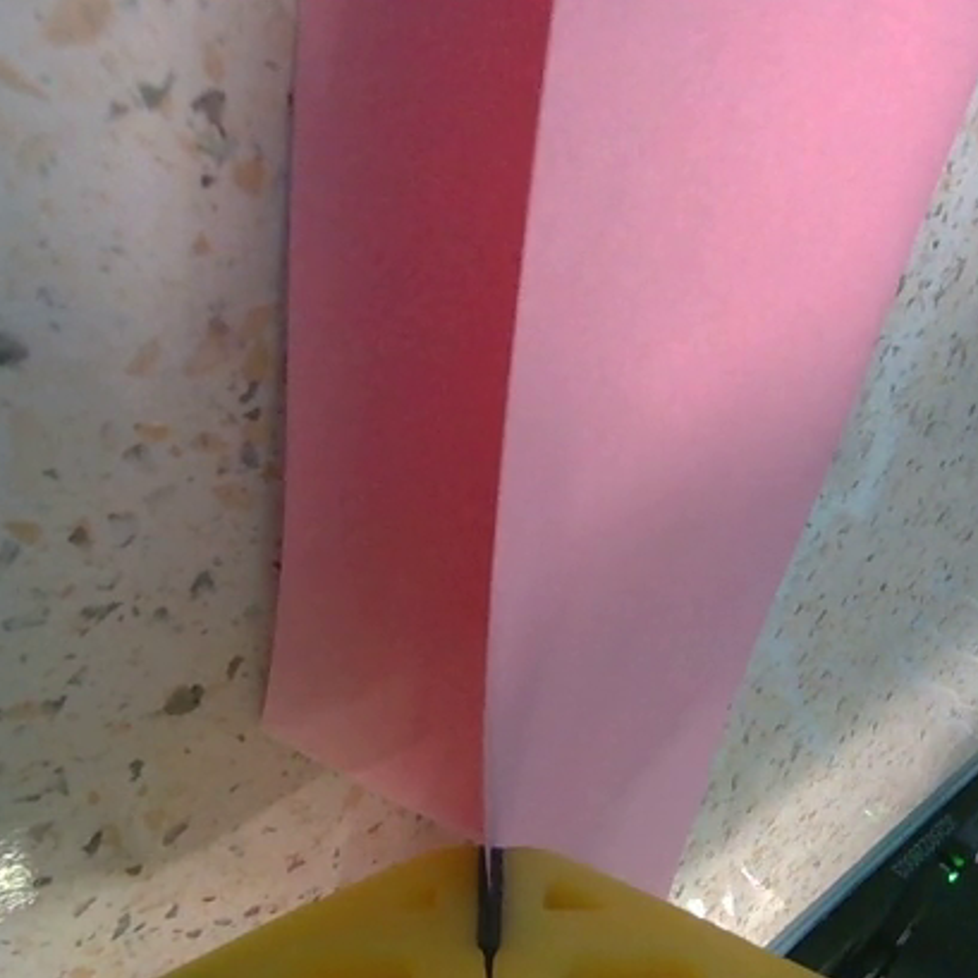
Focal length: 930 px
<question>If we only count the gripper's forward direction, how far is the pink sheet at pixel column 587, row 316 from the fingertips, in centimetres? Just the number.</question>
<answer>0.5</answer>
<question>Could you work out how far sideways the hand has to go to line up with the pink sheet at pixel column 587, row 316, in centimetres? Just the number. Count right as positive.</question>
<answer>0.7</answer>
<question>How much up or down, in gripper terms, separates the jaws' aim from the pink sheet at pixel column 587, row 316, in centimetres? Just the number. Positive means up.</question>
<answer>5.7</answer>
